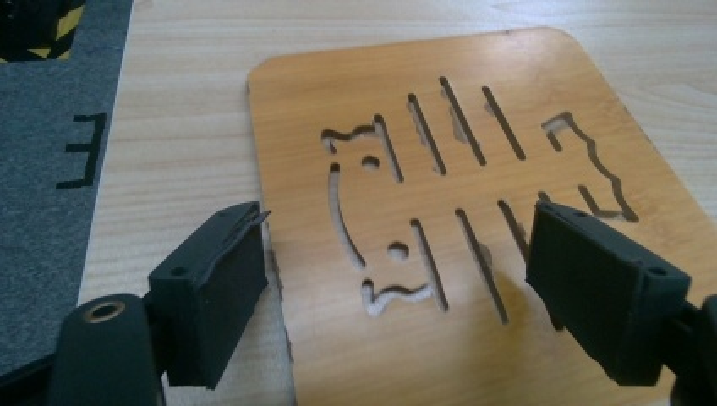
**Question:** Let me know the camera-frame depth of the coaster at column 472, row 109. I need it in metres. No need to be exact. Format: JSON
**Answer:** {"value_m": 0.14}

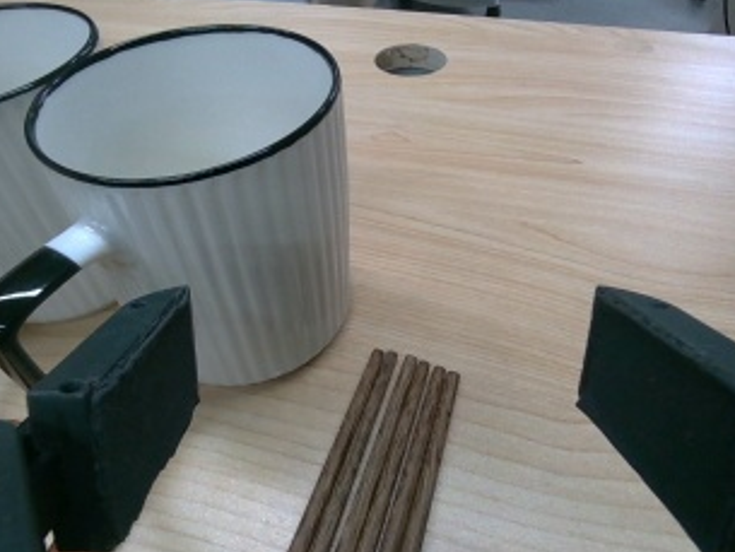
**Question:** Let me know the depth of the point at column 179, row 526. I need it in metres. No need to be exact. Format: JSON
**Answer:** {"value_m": 0.16}

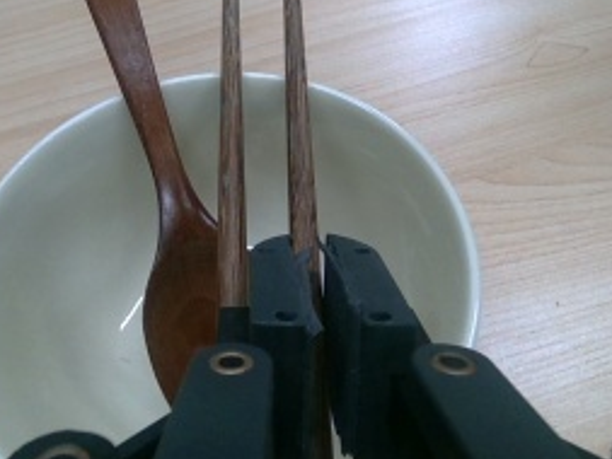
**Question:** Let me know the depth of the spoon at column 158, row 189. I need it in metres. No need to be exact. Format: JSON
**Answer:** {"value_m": 0.14}

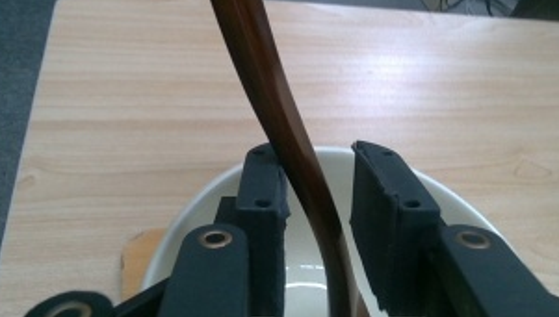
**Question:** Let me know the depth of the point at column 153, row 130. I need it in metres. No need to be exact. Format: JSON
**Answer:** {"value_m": 0.22}

